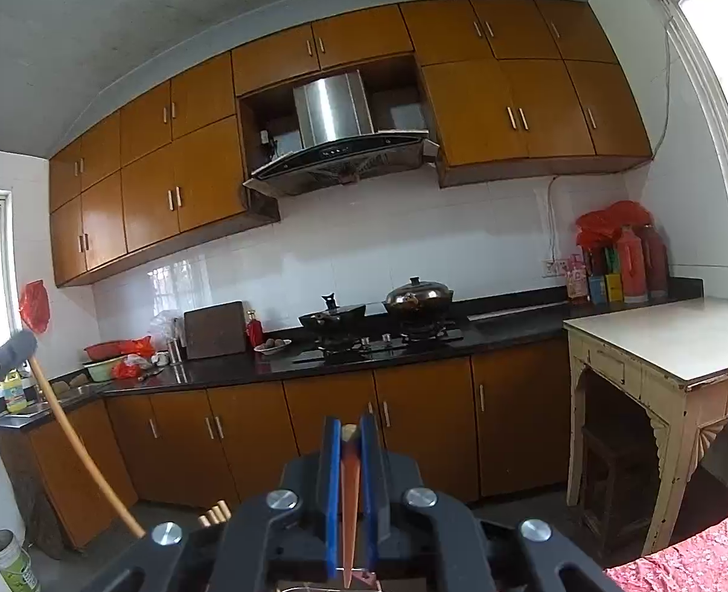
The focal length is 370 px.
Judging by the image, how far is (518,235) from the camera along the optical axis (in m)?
1.791

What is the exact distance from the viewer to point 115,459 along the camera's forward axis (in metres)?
1.566

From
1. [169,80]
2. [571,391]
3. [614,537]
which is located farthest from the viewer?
[169,80]

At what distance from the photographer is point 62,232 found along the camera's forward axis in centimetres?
181.7

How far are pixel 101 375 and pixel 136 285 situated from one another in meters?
0.647

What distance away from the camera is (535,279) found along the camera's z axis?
1.790 metres

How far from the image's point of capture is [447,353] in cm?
132.5

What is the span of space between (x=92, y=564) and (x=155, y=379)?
1.049 metres

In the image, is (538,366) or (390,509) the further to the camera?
(538,366)

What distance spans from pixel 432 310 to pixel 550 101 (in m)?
1.131

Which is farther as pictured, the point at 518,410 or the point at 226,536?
the point at 518,410

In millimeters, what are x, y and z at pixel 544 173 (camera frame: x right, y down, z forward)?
(923, -651, 1682)

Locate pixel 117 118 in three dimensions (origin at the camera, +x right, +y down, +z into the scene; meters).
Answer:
(-1.465, -1.135, 1.701)

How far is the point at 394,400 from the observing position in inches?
53.72

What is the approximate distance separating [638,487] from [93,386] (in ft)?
8.923

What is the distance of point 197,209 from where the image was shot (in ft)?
5.404

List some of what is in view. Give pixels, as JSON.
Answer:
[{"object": "cream side table", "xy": [696, 353]}]

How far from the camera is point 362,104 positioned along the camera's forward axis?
1.581m
